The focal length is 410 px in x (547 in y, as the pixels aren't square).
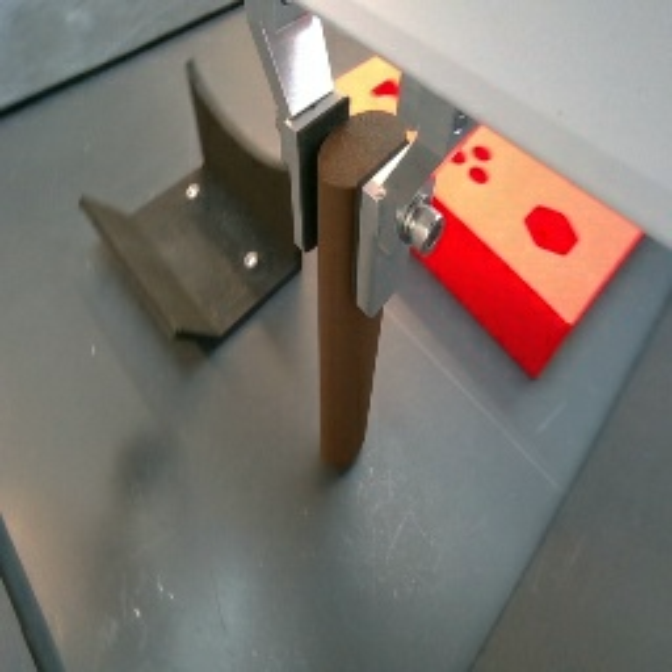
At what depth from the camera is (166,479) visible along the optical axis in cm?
23.9

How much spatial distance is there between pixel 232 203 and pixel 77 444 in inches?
6.72

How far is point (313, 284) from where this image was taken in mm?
306

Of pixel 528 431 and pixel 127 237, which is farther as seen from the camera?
pixel 127 237

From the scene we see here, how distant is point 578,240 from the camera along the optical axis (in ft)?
0.87

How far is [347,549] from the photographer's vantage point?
8.93 inches

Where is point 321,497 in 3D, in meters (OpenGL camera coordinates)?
(-0.004, -0.071, -0.239)

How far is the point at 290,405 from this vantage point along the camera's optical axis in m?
0.26

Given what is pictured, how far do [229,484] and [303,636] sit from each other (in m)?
0.07

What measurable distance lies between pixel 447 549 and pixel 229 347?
0.17 meters

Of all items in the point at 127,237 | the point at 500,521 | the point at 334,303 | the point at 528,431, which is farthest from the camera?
the point at 127,237

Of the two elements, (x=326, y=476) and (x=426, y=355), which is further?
(x=426, y=355)

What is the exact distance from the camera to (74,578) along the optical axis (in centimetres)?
21.4

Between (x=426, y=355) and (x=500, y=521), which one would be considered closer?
(x=500, y=521)

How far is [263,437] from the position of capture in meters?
0.25

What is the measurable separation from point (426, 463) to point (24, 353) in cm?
26.8

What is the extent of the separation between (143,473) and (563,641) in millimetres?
227

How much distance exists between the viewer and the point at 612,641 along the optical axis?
0.569 feet

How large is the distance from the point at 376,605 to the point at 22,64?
0.46m

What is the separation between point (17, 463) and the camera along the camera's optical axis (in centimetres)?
23.9

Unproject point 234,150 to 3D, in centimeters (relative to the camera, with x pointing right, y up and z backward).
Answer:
(-6.8, 10.1, -29.6)

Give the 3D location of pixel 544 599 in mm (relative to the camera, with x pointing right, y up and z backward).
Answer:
(107, -98, -201)

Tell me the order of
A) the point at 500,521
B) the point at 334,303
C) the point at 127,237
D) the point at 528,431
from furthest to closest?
the point at 127,237 → the point at 528,431 → the point at 500,521 → the point at 334,303
